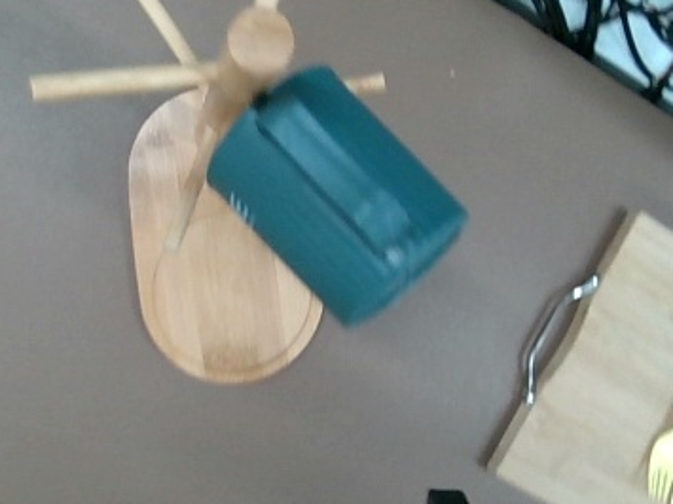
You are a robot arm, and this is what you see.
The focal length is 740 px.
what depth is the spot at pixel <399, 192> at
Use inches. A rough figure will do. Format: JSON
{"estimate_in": 12}
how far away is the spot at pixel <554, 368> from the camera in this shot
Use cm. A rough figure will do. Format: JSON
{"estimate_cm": 60}
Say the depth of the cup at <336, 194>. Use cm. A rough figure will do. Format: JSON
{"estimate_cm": 29}
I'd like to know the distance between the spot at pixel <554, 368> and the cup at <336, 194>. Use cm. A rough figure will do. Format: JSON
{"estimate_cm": 37}
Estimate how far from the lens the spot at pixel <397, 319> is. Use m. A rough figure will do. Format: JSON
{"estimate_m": 0.58}
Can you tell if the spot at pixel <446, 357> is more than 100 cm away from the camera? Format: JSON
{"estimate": false}
